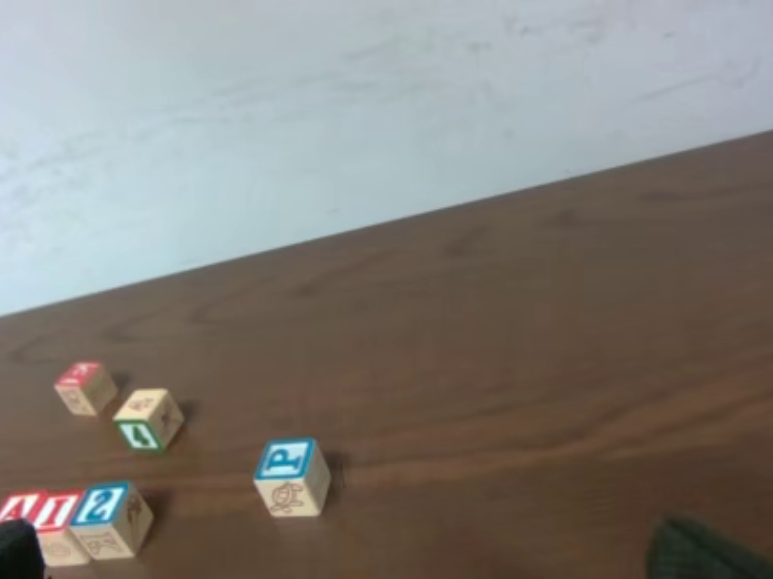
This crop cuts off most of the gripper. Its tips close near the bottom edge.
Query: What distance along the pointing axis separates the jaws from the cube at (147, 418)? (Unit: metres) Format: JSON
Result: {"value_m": 0.275}
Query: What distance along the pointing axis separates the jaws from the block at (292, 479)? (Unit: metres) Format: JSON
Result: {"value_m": 0.190}
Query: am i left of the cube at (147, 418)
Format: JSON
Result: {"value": false}
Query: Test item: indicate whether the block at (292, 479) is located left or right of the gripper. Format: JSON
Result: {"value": "left"}
